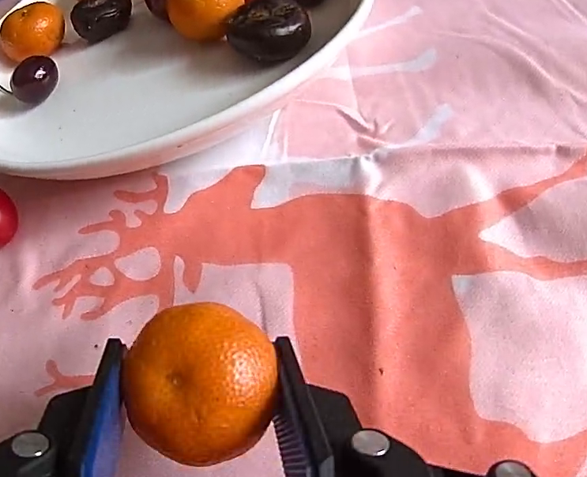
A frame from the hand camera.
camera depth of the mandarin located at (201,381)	9.5 centimetres
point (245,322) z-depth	10.9 centimetres
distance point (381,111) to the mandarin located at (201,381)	14.8 centimetres
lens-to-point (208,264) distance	17.7 centimetres
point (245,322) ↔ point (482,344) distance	7.9 centimetres
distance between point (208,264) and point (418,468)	12.1 centimetres
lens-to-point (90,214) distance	20.1 centimetres
